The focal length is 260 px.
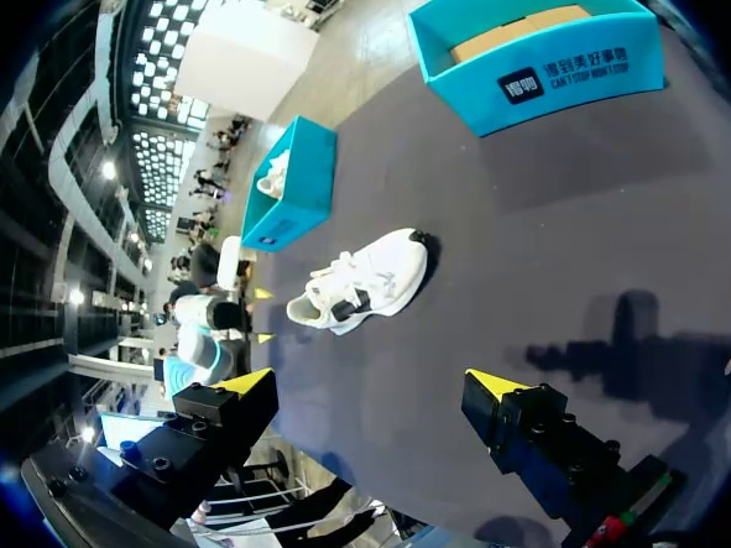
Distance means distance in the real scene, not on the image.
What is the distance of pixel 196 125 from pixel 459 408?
8.60 meters

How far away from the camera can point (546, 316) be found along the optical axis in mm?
251

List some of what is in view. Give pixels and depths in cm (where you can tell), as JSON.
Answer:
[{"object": "white sneaker", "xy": [361, 278], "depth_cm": 38.6}, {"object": "cardboard-lined box", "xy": [539, 69]}, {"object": "beige sneaker", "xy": [275, 177], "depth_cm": 76.2}]

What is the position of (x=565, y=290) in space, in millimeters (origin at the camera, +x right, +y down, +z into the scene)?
(232, 17, 236)

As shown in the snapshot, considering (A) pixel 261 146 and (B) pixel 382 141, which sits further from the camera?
(A) pixel 261 146

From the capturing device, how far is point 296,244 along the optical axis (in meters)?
0.78

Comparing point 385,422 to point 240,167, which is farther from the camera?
point 240,167

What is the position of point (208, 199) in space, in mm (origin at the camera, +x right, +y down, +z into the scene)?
(-4798, -2283, 6675)

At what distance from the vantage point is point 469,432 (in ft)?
0.96

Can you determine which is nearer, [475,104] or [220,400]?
[220,400]

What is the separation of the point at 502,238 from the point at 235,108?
6.82 meters

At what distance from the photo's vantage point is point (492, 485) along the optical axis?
238 mm

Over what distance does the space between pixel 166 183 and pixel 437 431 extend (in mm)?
8977

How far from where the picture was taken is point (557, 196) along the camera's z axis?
9.98 inches

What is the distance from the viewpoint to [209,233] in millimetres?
6459

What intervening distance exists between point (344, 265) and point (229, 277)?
6.272ft

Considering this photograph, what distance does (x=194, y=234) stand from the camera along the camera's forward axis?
650.5 centimetres

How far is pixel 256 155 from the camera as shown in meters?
5.13
